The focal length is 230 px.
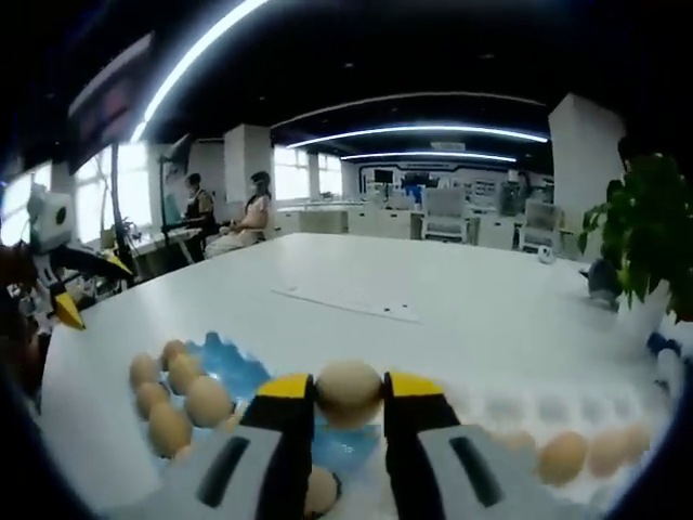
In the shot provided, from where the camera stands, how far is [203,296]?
1.342ft

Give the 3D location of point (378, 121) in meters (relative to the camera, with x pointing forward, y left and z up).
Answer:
(3.932, -0.595, 2.990)

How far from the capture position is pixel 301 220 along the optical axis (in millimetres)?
3071

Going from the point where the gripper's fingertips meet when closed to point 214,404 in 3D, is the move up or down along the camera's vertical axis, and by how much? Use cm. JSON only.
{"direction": "down", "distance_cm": 4.1}

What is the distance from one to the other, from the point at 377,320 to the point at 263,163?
4.52 m

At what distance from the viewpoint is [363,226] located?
2585mm

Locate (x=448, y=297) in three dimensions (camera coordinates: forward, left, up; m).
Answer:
(0.381, -0.180, -0.053)

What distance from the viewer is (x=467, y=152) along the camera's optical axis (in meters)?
4.94

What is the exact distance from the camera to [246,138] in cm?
341.0

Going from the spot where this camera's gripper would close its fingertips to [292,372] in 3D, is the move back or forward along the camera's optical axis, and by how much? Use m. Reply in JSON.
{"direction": "forward", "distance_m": 0.095}

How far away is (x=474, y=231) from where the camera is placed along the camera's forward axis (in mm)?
2107

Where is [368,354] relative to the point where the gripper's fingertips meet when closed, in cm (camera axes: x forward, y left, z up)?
(12.3, -1.1, -4.5)

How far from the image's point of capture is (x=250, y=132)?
3462 millimetres

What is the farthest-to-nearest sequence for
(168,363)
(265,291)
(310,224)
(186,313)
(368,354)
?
(310,224), (265,291), (186,313), (368,354), (168,363)

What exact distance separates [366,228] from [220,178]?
3.65m

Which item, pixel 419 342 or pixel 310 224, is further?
pixel 310 224

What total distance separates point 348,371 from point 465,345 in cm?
20.8

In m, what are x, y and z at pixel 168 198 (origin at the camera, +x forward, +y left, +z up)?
(1.291, 1.406, 0.539)

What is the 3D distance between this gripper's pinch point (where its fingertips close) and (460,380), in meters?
0.14

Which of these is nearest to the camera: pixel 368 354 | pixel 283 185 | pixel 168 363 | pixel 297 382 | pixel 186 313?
pixel 297 382

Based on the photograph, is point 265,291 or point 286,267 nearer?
point 265,291

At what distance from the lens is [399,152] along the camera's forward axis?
542.3 cm

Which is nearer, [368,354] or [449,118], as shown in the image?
[368,354]

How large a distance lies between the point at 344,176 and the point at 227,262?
19.329ft

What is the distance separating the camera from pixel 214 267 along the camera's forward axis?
0.61m

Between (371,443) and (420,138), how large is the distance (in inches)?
244.46

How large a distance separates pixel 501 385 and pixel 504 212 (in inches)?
117.96
